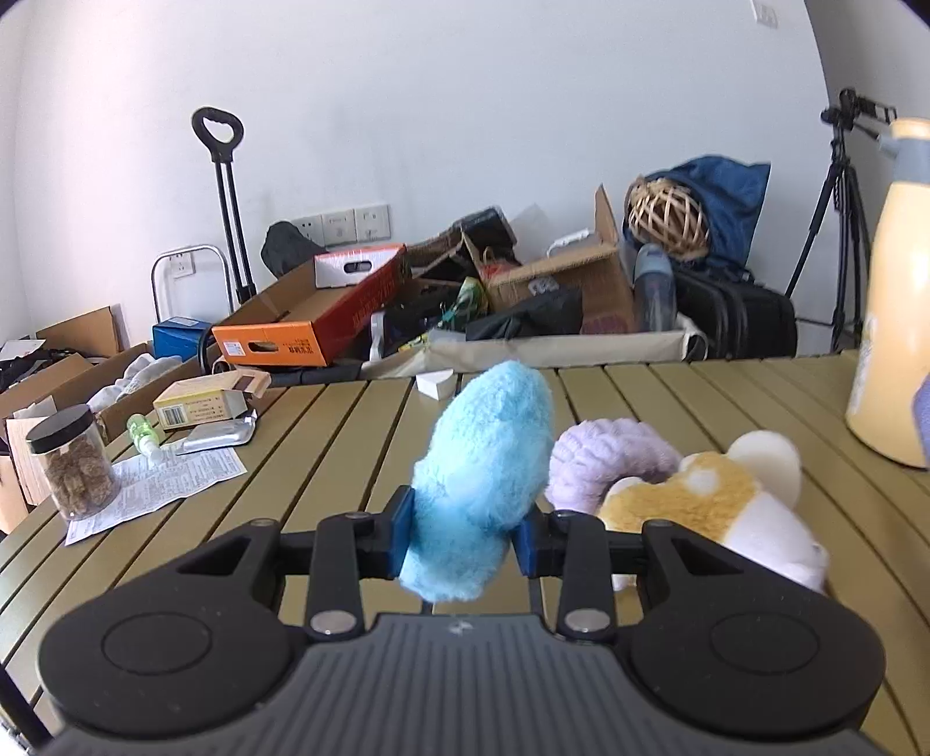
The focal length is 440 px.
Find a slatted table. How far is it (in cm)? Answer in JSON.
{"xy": [326, 442], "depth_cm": 41.7}
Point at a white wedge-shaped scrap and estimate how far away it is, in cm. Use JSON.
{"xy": [435, 384], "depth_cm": 48.6}
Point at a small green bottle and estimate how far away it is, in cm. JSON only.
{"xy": [143, 434], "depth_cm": 41.1}
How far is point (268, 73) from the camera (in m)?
0.862
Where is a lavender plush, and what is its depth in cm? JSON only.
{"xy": [605, 460], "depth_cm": 24.7}
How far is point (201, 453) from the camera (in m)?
0.409
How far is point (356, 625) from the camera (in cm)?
5.9
